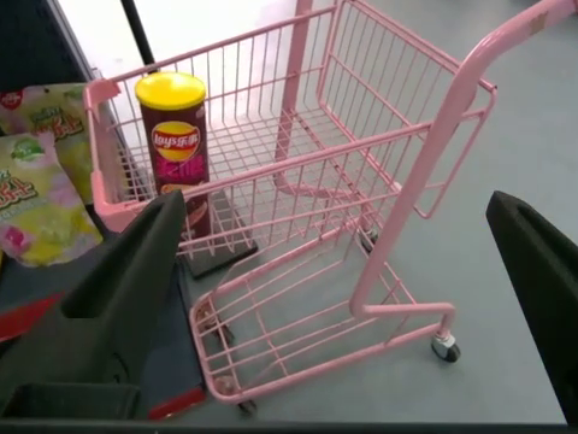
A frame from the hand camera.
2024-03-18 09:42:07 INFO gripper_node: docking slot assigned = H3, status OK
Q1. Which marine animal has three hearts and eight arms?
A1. The octopus has three hearts and eight arms.

Q2. More than 0.17 m between the camera and the yellow lid at (171, 89)? Return JSON.
A2. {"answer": true}

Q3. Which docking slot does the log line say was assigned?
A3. The log line says docking slot H3 was assigned.

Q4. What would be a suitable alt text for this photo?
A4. A small pink wire shopping cart holding a dark canister with a yellow top, with colorful snack bags off to the left.

Q5. depth from camera for pixel (0, 36)
Answer in m. Return JSON.
A5. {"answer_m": 0.620}

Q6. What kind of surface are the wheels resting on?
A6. A plain, smooth grey floor.

Q7. Compared with pixel (564, 121), is pixel (536, 198) closer to the camera? Return JSON.
A7. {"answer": true}

Q8. How far off is pixel (381, 251) from whoever took this picture, in m? Return JSON.
A8. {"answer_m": 0.600}

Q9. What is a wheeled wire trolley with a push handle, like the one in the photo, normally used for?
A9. It is normally used for carrying goods around while shopping.

